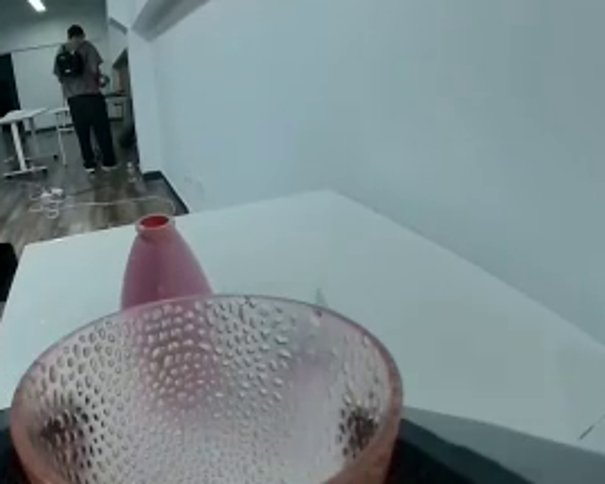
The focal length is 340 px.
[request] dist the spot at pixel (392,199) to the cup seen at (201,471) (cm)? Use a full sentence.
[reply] The straight-line distance between the spot at pixel (392,199) and the cup seen at (201,471) is 63.0 cm.
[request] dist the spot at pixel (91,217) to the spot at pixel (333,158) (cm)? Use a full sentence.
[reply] The straight-line distance between the spot at pixel (91,217) and the spot at pixel (333,158) is 230.3 cm.
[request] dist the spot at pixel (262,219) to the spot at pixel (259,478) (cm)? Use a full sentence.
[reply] The straight-line distance between the spot at pixel (262,219) and the spot at pixel (259,478) is 50.9 cm.
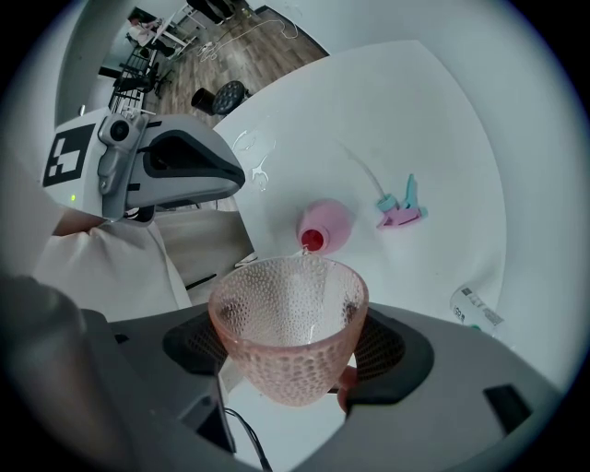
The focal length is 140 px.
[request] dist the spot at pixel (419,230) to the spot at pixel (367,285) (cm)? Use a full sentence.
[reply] The straight-line distance between the spot at pixel (419,230) and the spot at pixel (367,285) is 14.8 cm.
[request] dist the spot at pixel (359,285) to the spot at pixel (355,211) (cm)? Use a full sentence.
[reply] The straight-line distance between the spot at pixel (359,285) and the spot at pixel (355,211) is 20.2 cm.
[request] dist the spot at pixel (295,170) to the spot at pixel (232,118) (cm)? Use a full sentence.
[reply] The straight-line distance between the spot at pixel (295,170) and the spot at pixel (232,118) is 23.2 cm.
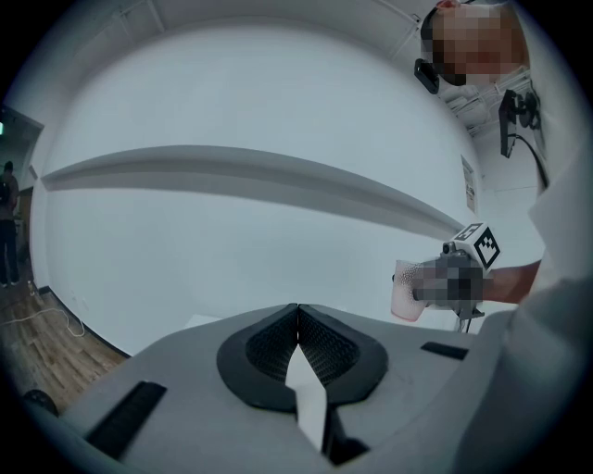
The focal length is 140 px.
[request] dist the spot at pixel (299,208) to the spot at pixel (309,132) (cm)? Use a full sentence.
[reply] The straight-line distance between the spot at pixel (299,208) and the spot at pixel (309,132) is 33.7 cm.
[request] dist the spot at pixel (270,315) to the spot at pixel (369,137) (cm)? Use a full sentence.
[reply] The straight-line distance between the spot at pixel (270,315) and the spot at pixel (369,137) is 80.0 cm.
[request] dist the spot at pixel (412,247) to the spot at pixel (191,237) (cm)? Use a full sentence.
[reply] The straight-line distance between the spot at pixel (412,247) and the spot at pixel (191,237) is 133.5 cm.
